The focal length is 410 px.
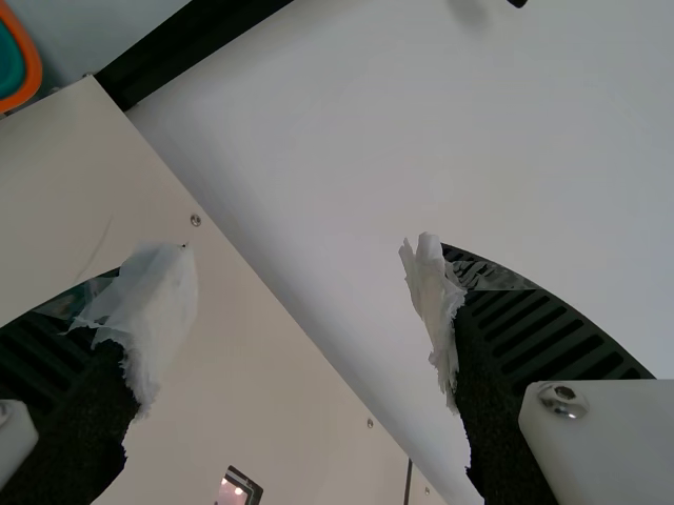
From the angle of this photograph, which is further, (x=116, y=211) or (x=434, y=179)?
(x=434, y=179)

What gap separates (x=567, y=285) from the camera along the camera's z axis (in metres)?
0.475

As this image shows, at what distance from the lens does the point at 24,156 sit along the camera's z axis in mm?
318

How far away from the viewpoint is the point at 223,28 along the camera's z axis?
34.2 centimetres

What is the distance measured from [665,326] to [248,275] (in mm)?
495

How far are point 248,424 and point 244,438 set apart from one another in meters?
0.014

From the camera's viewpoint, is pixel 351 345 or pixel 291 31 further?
pixel 351 345

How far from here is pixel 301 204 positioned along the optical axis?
1.599ft

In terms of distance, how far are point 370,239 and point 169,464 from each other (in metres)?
0.309

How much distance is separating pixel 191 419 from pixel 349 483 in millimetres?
298

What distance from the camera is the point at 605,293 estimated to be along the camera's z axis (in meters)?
0.468

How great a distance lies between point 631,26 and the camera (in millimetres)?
315

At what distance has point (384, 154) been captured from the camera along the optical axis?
42.4cm

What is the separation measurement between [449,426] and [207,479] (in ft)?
1.503

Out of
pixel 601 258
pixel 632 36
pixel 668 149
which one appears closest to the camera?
pixel 632 36

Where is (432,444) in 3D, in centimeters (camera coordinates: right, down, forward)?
(17.8, 37.0, 76.1)

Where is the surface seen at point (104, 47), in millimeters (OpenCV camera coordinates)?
(-235, -201, 411)

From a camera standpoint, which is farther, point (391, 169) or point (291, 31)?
point (391, 169)

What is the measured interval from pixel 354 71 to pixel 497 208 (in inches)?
8.07

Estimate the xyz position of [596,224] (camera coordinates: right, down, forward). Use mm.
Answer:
(269, -22, 421)

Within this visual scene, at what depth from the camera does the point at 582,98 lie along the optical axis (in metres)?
0.352

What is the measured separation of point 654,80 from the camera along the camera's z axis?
1.093ft

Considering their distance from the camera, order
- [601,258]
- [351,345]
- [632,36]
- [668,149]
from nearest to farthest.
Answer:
[632,36] < [668,149] < [601,258] < [351,345]
